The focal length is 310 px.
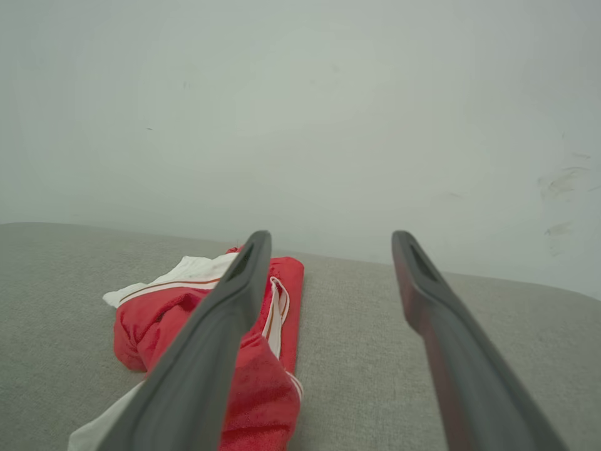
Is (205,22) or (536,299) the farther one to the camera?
(205,22)

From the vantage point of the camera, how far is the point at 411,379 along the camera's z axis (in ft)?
0.86

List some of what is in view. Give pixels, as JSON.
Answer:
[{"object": "garment", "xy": [179, 314]}]

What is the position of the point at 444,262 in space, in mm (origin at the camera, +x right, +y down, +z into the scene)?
(307, 78, 630)

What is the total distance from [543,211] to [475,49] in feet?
1.08

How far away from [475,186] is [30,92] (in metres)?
1.03

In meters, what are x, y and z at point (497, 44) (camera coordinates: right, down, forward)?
(0.331, -0.307, 0.474)

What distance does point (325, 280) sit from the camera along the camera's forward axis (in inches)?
16.20

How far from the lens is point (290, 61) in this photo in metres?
0.57

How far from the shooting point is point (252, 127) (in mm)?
636

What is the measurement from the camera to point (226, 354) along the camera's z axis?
74mm

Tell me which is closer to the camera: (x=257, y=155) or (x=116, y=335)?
(x=116, y=335)

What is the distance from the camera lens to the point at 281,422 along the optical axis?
0.18 metres

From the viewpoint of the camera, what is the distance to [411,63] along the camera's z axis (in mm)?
519

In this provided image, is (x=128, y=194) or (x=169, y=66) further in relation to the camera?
(x=128, y=194)

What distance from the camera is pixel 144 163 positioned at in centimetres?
73.8

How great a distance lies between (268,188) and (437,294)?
61.7 centimetres

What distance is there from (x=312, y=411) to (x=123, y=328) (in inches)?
6.85
